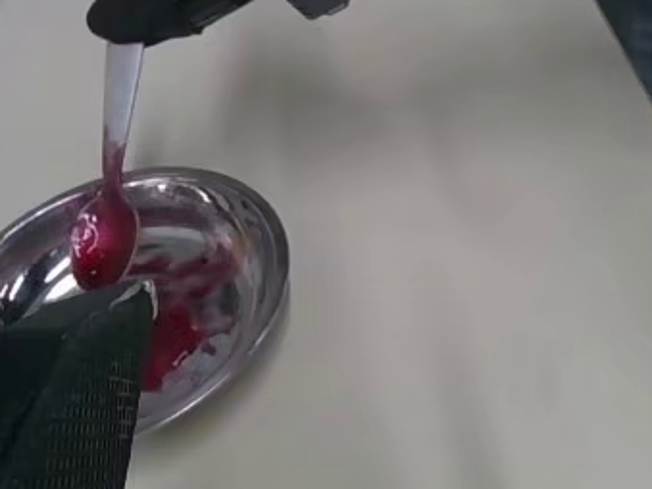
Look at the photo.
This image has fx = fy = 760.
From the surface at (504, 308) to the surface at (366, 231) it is 0.069 metres.
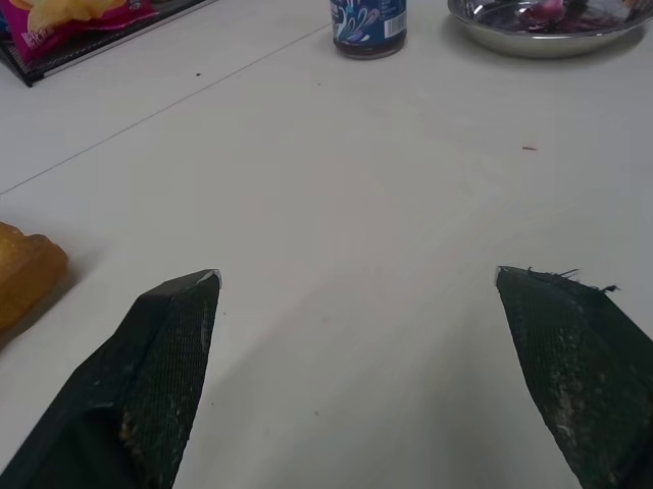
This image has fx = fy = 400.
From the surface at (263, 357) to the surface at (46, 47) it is 0.404 metres.
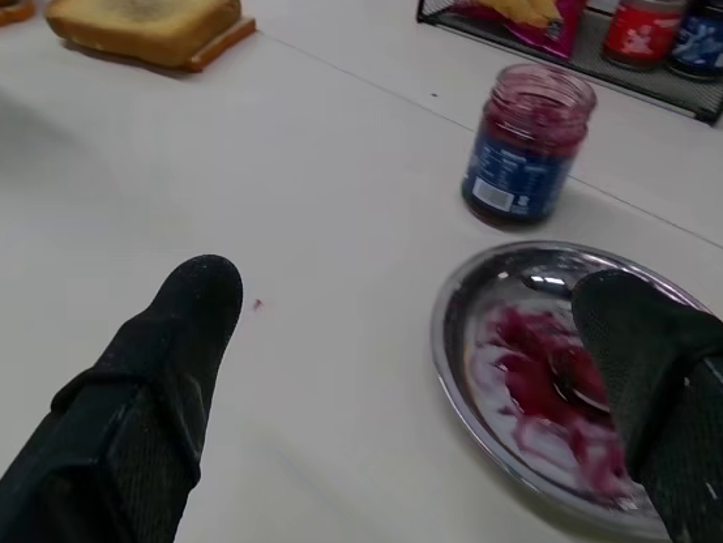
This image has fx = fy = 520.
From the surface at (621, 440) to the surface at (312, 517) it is 0.134 metres.
